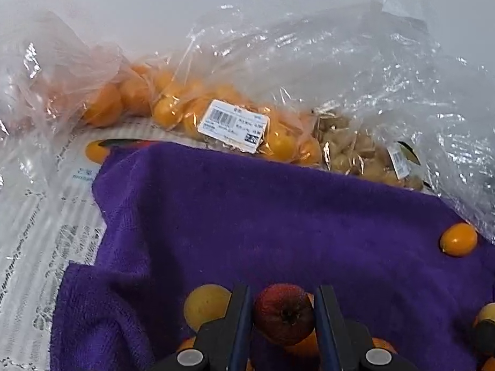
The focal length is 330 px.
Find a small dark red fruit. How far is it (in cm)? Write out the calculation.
Location: (282, 306)
Opposite edges: (284, 283), (284, 346)
Size in the image = 346 − 283 = 63 px
Real size ≈ 2.3 cm
Distance from the camera = focal length × real size / size in the image = 330 × 2.3 / 63 = 12.0 cm
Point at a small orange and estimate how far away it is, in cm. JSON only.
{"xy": [104, 108], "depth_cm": 25.2}
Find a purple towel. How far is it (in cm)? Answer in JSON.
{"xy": [190, 217], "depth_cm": 20.9}
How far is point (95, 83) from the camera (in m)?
0.230
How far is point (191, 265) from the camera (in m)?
0.188
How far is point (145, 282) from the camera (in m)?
0.136
